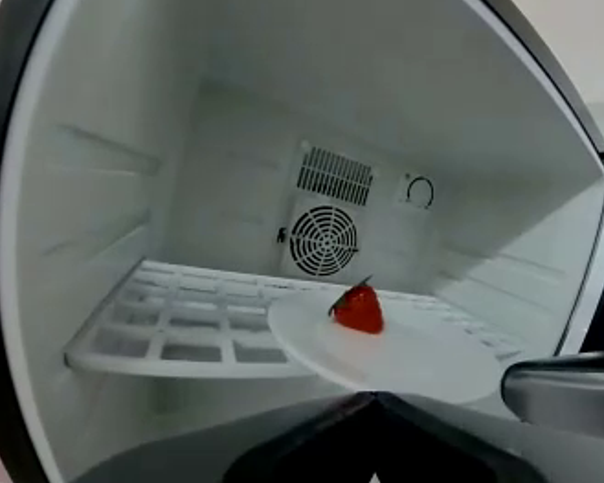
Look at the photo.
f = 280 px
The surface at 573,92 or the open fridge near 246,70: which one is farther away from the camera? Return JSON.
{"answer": "open fridge near 246,70"}
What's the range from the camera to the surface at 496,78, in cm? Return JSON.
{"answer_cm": 12.7}
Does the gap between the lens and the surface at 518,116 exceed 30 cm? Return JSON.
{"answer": false}
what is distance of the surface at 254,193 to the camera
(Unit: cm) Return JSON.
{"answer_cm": 28.6}
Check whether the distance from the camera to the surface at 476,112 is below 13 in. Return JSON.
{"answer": true}
